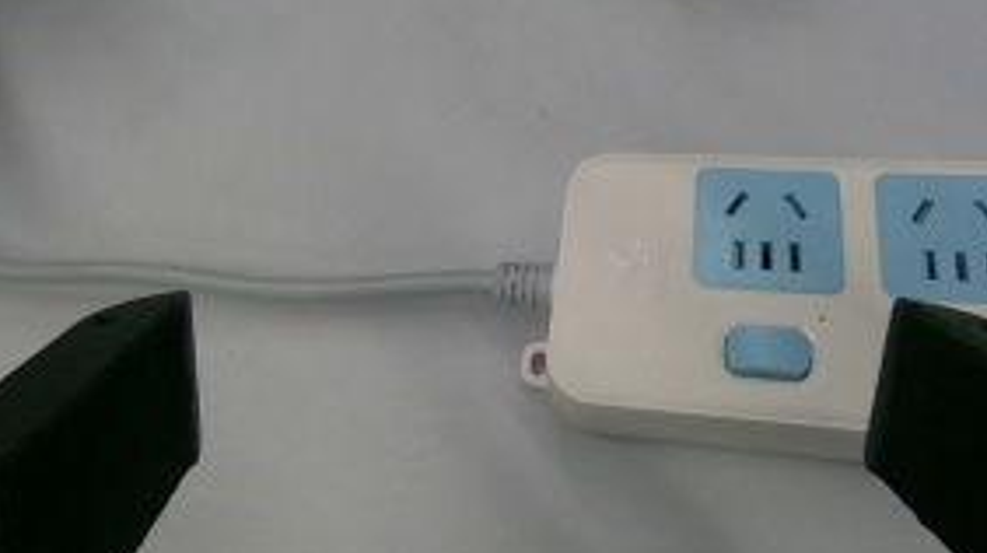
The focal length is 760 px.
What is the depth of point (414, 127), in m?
0.259
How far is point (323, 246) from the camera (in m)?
0.244
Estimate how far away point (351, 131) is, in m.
0.264
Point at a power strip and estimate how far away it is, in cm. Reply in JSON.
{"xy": [740, 260], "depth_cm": 18.3}
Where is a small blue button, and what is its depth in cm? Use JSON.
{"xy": [768, 351], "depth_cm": 17.0}
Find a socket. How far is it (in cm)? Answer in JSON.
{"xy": [964, 250], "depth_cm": 17.3}
